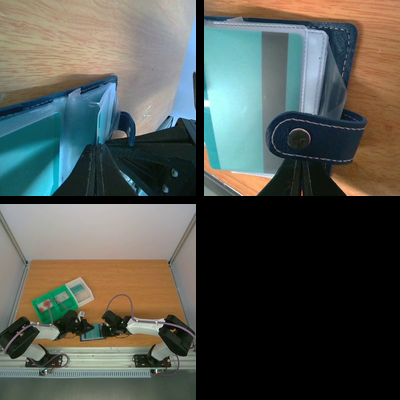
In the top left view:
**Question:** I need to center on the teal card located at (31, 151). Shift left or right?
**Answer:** left

